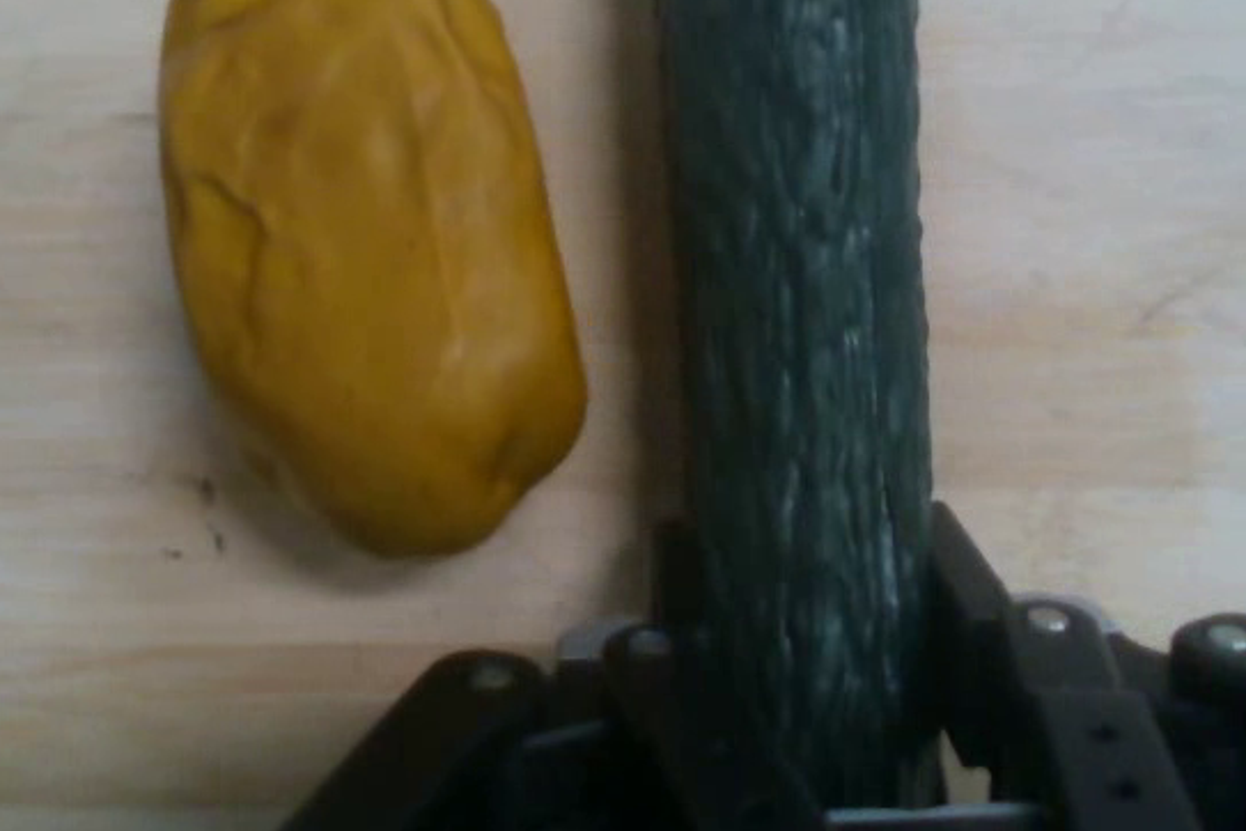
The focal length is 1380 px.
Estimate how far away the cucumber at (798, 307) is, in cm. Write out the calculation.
Real span ≈ 3.0 cm
Edges: (682, 313), (923, 301)
Span in pixels = √((923 − 682)² + (313 − 301)²) = 241 px
Depth = focal length × real span / span in pixels = 1380 × 3.0 / 241 = 17.2 cm
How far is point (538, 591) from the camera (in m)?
0.21
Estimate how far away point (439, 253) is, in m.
0.17
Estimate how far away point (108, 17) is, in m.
0.23
